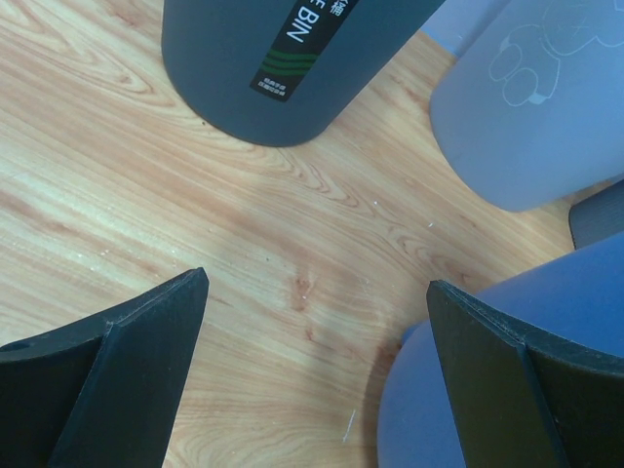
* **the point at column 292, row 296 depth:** 272 millimeters
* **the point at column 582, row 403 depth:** 61 millimeters
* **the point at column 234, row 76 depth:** 247 millimeters
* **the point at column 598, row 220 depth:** 457 millimeters
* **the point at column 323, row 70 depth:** 237 millimeters
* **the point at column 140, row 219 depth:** 244 millimeters
